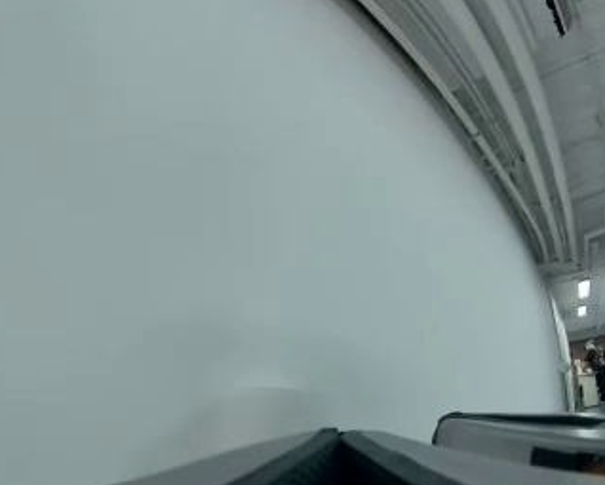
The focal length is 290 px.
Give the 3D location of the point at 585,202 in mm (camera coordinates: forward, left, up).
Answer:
(2205, -2886, 561)

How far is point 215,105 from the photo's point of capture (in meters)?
0.415

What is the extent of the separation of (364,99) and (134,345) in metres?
0.798

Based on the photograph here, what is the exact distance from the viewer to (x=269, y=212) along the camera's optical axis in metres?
0.408

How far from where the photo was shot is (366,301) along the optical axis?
1.566ft

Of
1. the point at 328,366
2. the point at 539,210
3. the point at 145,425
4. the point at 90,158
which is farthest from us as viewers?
the point at 539,210

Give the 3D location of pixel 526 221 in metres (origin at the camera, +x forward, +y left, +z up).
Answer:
(2.321, -2.133, 0.284)

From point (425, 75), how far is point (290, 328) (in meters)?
1.700

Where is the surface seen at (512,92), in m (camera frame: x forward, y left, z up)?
(1.269, -1.090, 0.867)

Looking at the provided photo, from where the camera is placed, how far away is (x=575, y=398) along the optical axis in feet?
6.666

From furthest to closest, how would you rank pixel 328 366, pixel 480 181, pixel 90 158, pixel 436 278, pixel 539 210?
pixel 539 210
pixel 480 181
pixel 436 278
pixel 328 366
pixel 90 158

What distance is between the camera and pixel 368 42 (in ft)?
3.342

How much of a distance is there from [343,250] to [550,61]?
6.813 ft

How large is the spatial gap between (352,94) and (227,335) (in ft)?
2.275

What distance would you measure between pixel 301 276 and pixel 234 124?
0.811 feet

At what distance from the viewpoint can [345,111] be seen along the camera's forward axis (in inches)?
26.40

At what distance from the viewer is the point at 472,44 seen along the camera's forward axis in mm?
1048

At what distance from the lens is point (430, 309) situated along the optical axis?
2.049 ft

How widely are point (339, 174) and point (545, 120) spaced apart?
1.612m

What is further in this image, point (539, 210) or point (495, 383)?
point (539, 210)

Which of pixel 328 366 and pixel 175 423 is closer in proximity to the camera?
pixel 175 423

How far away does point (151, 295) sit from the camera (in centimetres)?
26.9

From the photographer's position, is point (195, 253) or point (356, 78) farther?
point (356, 78)
